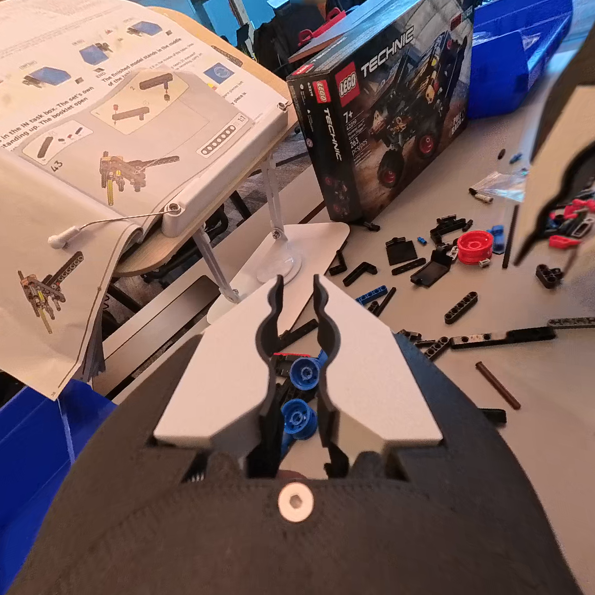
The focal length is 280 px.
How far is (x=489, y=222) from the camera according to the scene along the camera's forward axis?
0.319 m

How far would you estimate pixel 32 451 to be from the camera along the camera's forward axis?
12.88 inches

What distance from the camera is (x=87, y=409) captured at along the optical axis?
29.2cm

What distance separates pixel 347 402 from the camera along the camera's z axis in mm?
70

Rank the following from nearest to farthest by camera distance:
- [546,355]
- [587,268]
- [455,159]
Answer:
[587,268]
[546,355]
[455,159]

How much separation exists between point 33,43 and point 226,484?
0.460m

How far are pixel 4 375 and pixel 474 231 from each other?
2526mm

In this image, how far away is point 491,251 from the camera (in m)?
0.283

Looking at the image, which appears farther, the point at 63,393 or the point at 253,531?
the point at 63,393

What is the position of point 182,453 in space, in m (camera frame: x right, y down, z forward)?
(-0.025, 0.034, 0.059)

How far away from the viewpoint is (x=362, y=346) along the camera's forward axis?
0.088 metres

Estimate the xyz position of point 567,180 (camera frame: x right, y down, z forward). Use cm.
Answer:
(16.6, -7.1, 17.5)

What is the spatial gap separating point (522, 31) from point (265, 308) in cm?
73.3

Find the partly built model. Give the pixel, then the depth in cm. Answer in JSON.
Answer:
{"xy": [300, 393], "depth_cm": 26.8}

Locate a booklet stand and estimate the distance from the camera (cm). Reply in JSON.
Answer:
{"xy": [217, 177], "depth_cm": 27.0}

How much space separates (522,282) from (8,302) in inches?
17.80

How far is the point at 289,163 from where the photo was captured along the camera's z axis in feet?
10.048

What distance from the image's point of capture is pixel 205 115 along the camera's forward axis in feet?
0.998

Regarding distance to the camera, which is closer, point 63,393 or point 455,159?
point 63,393
